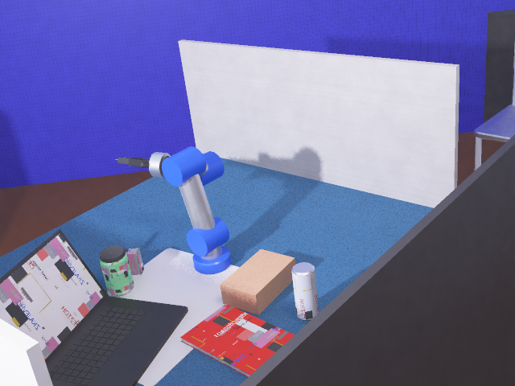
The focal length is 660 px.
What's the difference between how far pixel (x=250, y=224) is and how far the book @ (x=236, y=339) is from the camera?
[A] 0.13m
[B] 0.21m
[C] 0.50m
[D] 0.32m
C

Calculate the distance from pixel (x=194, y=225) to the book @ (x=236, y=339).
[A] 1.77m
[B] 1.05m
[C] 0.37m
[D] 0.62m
C

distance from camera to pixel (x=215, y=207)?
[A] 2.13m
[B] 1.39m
A

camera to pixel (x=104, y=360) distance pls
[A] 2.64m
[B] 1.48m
B

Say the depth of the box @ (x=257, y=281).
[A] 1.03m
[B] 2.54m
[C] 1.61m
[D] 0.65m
C

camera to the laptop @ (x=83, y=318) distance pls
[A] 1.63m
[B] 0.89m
A

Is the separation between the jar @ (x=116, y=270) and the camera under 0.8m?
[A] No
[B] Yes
A

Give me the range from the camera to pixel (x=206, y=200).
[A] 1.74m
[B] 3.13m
A

